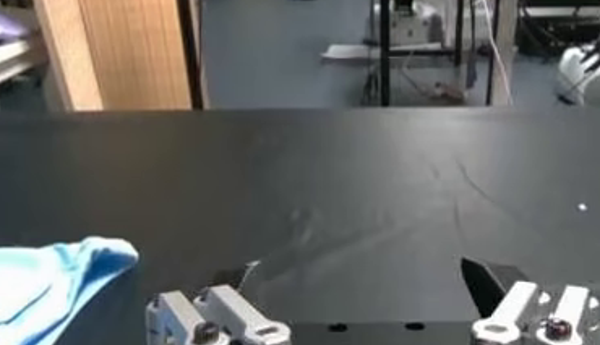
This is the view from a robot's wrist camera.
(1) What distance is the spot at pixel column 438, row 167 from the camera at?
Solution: 51.2 cm
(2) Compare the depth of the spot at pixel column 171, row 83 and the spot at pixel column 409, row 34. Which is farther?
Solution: The spot at pixel column 409, row 34
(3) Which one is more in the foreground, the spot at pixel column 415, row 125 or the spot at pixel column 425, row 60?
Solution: The spot at pixel column 415, row 125
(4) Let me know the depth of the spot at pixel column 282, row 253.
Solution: 41.3 cm
